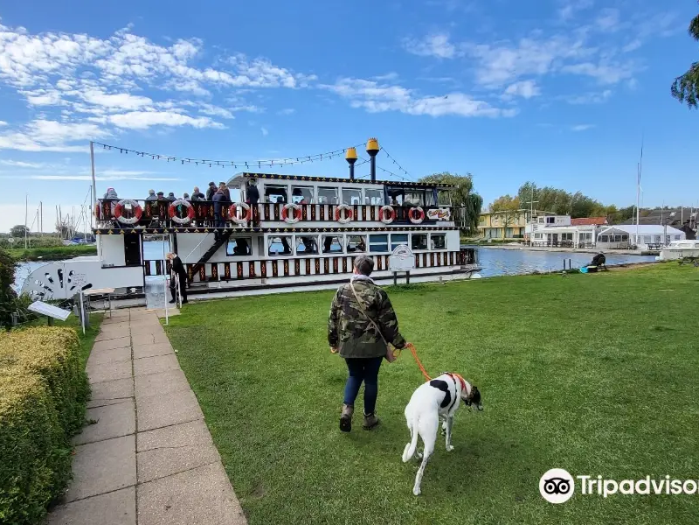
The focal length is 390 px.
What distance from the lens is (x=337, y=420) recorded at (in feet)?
13.7

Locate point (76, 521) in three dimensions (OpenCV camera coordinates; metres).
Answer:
(-1.93, 1.83, 2.75)

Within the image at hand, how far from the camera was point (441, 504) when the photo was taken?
2.86 m

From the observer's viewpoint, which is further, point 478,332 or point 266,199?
point 266,199

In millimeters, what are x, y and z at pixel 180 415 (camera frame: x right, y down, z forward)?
(-1900, 1709, 4380)

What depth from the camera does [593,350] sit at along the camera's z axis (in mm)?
6395

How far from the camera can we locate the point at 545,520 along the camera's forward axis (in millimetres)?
2702

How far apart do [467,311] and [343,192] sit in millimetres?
8426

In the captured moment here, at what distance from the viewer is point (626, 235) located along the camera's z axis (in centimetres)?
5512

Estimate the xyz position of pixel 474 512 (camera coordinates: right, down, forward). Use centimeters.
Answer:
(87, 174, 277)

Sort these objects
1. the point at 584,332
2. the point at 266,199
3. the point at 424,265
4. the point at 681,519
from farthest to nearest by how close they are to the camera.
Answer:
the point at 424,265 > the point at 266,199 > the point at 584,332 > the point at 681,519

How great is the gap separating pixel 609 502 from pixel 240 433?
3.14 meters

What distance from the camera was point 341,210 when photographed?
15738 mm

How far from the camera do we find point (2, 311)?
7551mm

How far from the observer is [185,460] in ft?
11.4

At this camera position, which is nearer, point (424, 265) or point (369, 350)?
point (369, 350)

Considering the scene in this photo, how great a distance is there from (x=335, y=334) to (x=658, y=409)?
352cm

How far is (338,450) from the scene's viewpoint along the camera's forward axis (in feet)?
11.8

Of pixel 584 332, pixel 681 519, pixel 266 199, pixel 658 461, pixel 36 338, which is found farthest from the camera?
pixel 266 199

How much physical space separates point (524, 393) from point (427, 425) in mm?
2414

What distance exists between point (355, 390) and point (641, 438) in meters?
2.65

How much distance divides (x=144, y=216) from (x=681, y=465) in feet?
43.7

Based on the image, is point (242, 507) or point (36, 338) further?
point (36, 338)
